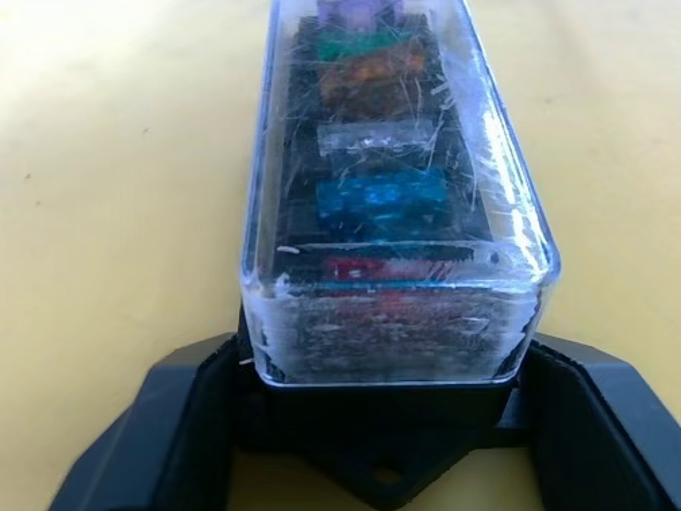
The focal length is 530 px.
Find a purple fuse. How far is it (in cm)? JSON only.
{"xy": [369, 10], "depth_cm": 11.1}
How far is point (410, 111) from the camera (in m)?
0.091
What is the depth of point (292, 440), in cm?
8.3
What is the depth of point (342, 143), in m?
0.086
